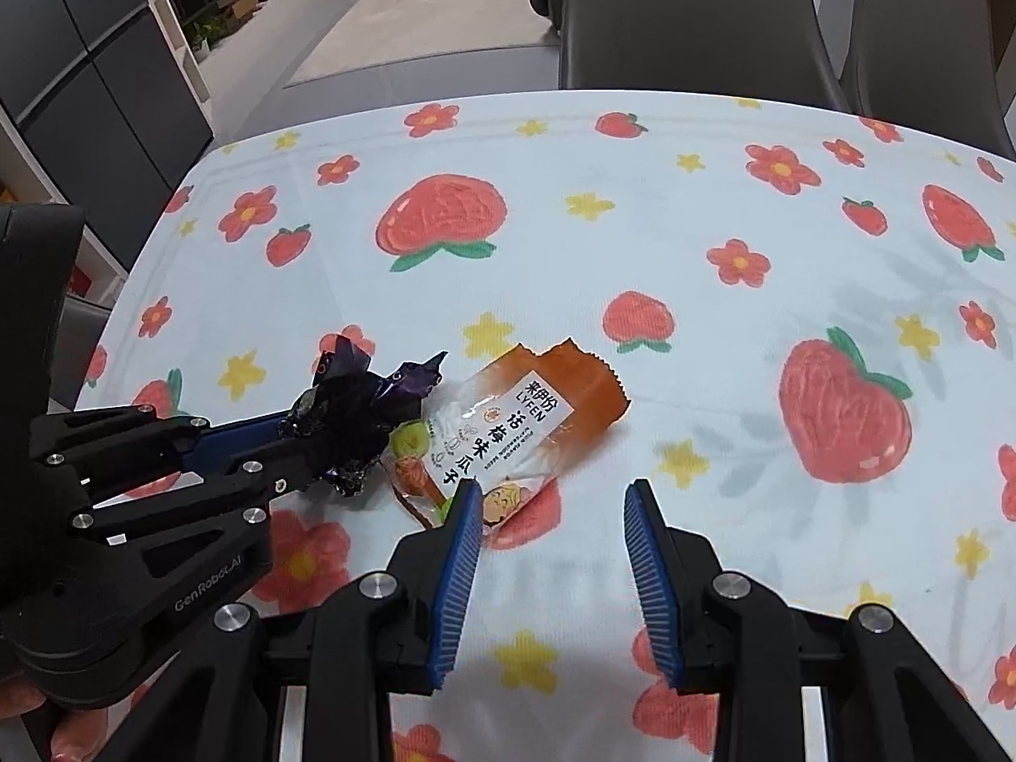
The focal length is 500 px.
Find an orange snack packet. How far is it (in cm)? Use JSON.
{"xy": [533, 413], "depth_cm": 18.4}
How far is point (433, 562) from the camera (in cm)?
9.1
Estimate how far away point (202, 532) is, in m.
0.096
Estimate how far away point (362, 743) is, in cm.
4.6
